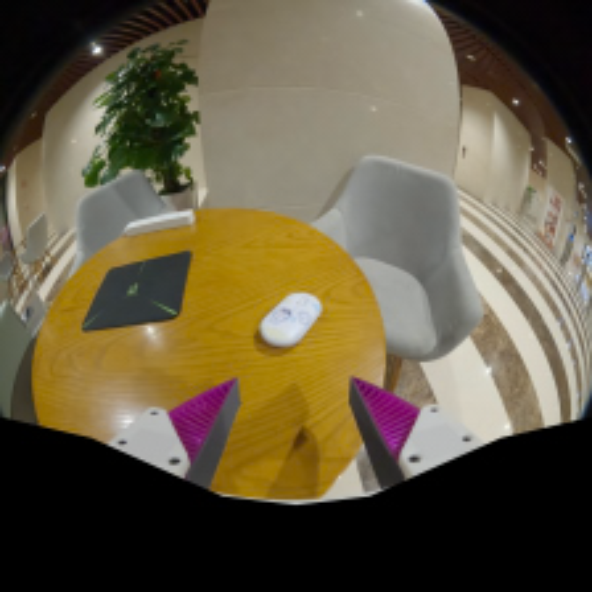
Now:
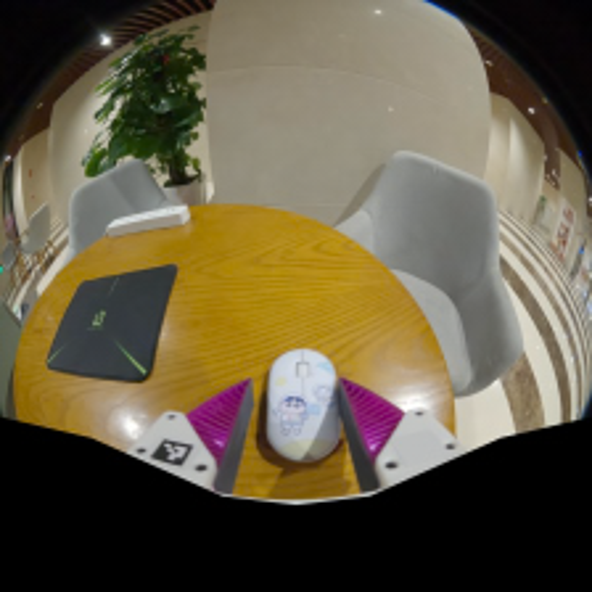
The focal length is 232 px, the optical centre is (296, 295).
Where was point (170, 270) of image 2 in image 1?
[186, 255]
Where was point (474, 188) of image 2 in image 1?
[434, 182]
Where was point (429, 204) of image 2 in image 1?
[393, 199]
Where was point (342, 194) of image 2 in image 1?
[318, 195]
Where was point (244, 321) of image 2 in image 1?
[240, 279]
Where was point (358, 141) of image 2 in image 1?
[330, 149]
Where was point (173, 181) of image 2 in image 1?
[167, 189]
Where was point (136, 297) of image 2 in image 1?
[162, 272]
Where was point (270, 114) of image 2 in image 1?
[254, 131]
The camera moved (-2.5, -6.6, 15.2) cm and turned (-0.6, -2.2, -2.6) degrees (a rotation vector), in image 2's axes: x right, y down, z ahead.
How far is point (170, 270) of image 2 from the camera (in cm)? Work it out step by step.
In image 1: (186, 255)
Lens distortion: too large to triangulate
Estimated depth ≈ 32.1 cm
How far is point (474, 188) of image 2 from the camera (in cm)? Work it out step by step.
In image 1: (434, 182)
Lens distortion: too large to triangulate
Estimated depth ≈ 60.0 cm
